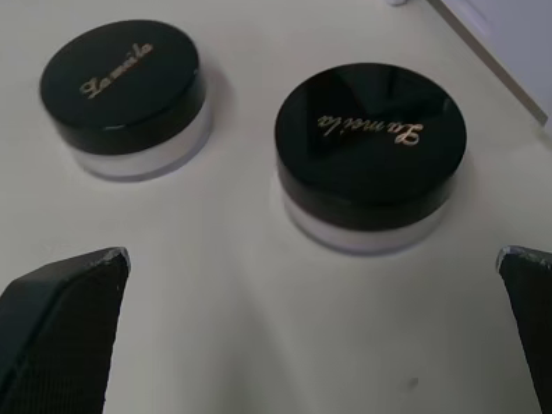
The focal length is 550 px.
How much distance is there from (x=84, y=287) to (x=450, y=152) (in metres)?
0.100

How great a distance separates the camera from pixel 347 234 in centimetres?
14.9

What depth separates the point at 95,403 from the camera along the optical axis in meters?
0.081

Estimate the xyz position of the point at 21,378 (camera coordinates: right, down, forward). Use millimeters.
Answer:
(-28, 19, 60)

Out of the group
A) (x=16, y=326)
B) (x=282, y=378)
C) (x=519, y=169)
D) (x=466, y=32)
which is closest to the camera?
(x=16, y=326)

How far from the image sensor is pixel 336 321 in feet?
0.455

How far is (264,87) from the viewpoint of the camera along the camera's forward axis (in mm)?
192

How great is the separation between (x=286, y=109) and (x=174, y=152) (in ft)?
0.127

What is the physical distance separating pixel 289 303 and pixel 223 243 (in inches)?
1.03

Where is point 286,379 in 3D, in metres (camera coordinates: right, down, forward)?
(0.003, 0.041, 0.131)

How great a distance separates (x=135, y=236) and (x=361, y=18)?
120mm

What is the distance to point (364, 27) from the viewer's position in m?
0.207

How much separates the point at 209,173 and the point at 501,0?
0.104 metres

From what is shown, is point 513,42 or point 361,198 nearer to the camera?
point 361,198

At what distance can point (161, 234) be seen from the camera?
15.8 cm

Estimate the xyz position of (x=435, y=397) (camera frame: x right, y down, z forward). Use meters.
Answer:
(0.036, 0.043, 0.125)

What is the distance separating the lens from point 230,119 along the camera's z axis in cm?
18.4

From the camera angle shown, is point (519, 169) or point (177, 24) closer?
point (519, 169)

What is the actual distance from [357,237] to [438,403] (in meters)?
0.046

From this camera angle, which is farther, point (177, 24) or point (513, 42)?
point (177, 24)

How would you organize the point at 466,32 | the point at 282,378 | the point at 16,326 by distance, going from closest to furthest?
the point at 16,326 < the point at 282,378 < the point at 466,32

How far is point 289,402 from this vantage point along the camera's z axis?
0.420ft

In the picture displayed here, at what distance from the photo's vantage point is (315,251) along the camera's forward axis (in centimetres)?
15.1
